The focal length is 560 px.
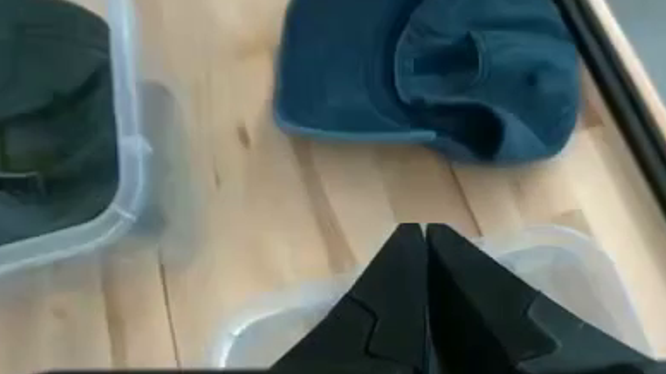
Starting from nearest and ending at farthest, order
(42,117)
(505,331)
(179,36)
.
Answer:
1. (505,331)
2. (42,117)
3. (179,36)

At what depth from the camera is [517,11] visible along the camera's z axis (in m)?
0.43

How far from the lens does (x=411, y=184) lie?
0.42 metres

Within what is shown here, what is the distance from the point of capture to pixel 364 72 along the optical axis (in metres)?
0.46

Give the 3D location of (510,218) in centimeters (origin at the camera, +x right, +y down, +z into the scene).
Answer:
(13.3, 2.4, 41.2)

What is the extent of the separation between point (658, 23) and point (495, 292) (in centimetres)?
154.9

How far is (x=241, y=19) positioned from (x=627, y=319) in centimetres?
39.0

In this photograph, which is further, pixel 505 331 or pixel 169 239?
pixel 169 239

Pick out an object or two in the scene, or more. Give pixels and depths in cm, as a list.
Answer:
- cap [424, 48]: 44.2 cm

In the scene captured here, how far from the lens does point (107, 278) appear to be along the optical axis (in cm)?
43.5

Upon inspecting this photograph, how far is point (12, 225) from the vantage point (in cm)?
35.2

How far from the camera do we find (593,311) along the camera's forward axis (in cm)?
38.6

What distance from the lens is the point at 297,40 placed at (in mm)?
460

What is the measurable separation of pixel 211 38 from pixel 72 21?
0.15 m

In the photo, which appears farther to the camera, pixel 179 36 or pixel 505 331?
pixel 179 36

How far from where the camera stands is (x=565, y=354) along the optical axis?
6.0cm

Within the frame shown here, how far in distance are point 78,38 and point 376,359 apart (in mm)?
351

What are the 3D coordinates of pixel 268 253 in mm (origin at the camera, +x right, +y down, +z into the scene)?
(-47, 48, 425)
